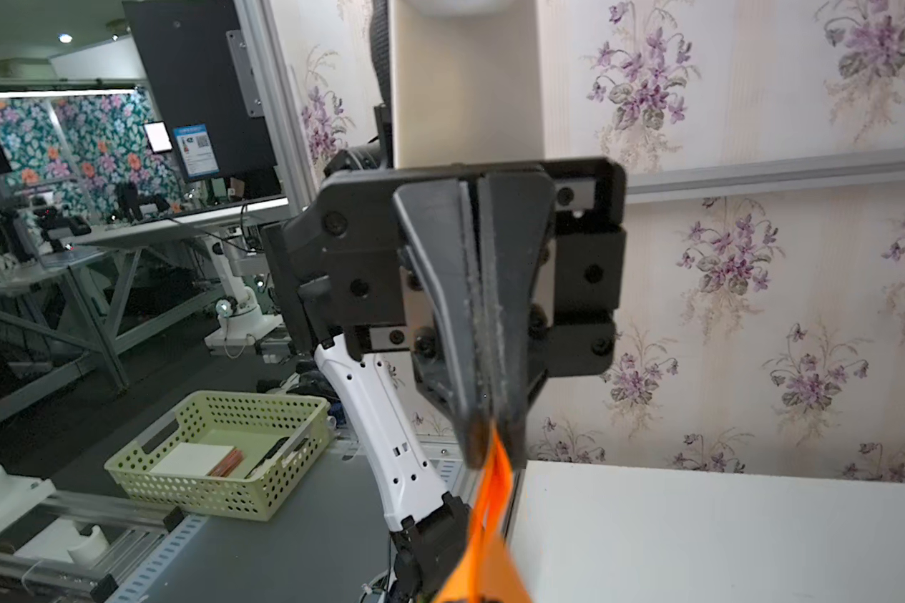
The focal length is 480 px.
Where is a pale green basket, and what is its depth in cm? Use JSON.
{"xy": [250, 421], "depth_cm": 91.2}
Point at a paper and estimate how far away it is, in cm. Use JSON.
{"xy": [192, 135], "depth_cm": 73.9}
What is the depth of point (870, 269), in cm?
59.7
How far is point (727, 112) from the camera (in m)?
0.563
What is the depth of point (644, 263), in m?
0.662
